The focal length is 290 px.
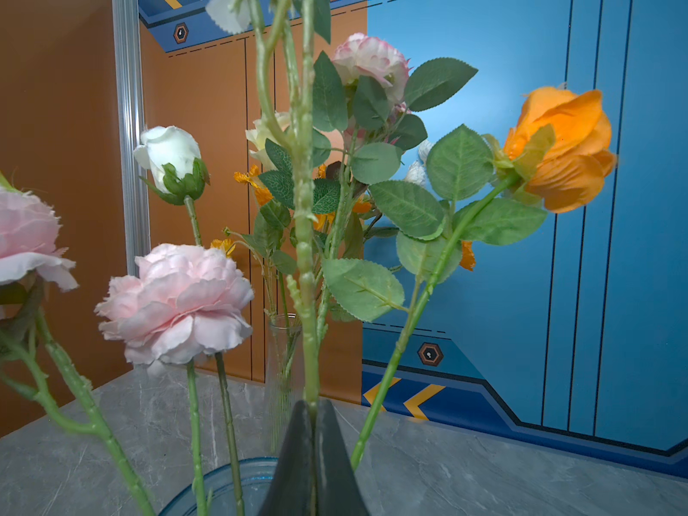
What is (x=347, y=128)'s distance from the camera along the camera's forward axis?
0.236 meters

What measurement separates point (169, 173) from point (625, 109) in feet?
2.112

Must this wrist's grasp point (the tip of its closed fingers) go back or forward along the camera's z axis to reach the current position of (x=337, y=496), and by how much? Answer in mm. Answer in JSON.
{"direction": "back", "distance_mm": 34}

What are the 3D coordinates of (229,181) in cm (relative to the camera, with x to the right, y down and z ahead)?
(-28.2, -17.4, 67.2)

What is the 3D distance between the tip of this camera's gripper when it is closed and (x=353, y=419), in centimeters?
52.9

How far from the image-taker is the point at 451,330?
1.926ft

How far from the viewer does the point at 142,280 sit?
5.47 inches

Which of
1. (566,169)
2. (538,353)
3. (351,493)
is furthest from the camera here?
(538,353)

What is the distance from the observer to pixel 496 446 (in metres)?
0.527

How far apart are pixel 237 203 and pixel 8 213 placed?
60.5 cm

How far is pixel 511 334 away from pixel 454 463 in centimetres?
22.9

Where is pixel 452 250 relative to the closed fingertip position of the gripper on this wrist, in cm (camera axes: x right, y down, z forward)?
(7.3, -5.2, 8.1)

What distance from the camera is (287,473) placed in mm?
65

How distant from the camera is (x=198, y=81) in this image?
662 mm

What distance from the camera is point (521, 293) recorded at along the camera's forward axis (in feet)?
1.809

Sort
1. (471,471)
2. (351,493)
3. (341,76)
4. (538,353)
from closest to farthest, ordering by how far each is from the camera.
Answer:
(351,493)
(341,76)
(471,471)
(538,353)

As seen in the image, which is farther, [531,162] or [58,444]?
[58,444]

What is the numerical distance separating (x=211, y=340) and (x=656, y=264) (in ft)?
2.140

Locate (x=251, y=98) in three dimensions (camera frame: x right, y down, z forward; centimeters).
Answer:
(-21.5, -34.3, 63.4)

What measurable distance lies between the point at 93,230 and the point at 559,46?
994mm

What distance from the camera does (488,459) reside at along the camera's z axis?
497 mm

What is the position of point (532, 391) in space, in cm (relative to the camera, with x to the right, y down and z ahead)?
(33.0, 22.1, 56.3)

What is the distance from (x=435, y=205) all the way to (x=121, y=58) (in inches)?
35.56

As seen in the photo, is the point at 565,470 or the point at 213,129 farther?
the point at 213,129

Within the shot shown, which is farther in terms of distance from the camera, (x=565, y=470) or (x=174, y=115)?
(x=174, y=115)

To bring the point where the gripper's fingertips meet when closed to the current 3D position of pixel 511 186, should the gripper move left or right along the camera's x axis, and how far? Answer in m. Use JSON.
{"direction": "right", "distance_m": 0.118}

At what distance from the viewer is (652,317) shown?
511 mm
